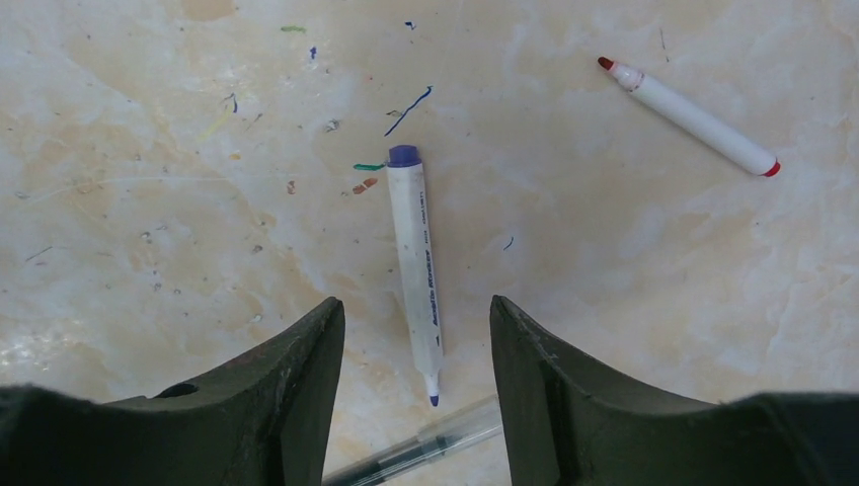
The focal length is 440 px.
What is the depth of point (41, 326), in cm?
17.2
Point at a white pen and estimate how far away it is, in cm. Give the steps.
Location: (406, 186)
Endpoints: (401, 277), (434, 273)
Span in the image = sqrt((434 - 401)^2 + (277 - 273)^2) = 33 px
Physical span ≈ 1.3 cm
Depth = focal length * physical span / span in the image = 440 * 1.3 / 33 = 17.3 cm
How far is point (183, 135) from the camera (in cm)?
15.7
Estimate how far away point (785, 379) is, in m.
0.216
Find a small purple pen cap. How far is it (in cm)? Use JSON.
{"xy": [403, 156], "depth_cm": 16.0}
